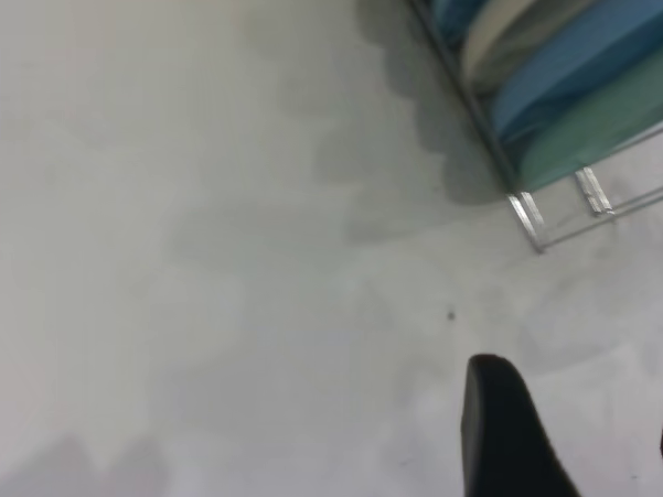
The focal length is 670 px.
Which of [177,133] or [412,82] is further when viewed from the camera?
[412,82]

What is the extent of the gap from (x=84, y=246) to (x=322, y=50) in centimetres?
18.7

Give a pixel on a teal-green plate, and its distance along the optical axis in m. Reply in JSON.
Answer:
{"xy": [603, 122], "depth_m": 0.361}

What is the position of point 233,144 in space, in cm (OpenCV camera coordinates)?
(-4.8, -5.1, 33.3)

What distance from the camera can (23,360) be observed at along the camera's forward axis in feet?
0.816

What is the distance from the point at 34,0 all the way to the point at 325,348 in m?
0.203

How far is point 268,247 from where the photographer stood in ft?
1.071

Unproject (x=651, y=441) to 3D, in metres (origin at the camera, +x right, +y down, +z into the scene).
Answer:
(0.214, 0.130, 0.455)

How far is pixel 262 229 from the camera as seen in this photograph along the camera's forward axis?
0.327 m

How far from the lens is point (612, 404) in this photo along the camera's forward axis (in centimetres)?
44.4

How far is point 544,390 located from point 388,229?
0.462 ft

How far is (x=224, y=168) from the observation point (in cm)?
32.6

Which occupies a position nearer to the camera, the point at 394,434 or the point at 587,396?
the point at 394,434

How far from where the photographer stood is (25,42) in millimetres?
287

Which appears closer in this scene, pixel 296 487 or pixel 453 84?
pixel 296 487

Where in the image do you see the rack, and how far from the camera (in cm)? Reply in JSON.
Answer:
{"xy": [543, 226], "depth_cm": 45.7}

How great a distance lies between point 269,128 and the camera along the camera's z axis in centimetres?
34.9

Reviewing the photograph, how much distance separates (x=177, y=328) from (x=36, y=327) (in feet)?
0.180

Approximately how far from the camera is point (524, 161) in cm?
41.1
